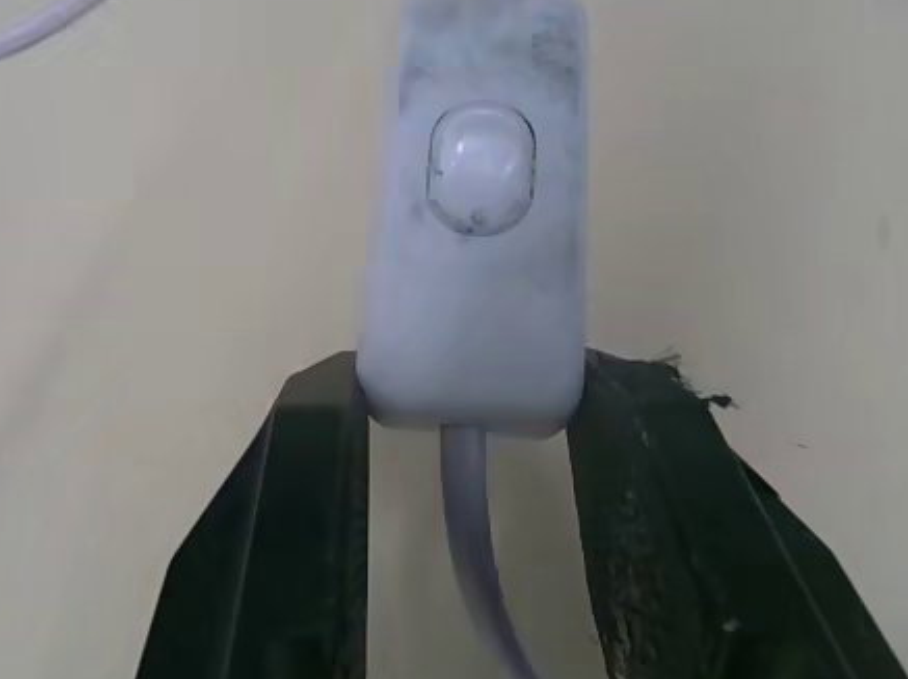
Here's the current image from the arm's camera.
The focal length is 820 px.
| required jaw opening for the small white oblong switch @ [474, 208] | 1.1 cm. |
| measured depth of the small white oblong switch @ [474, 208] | 8.5 cm. |
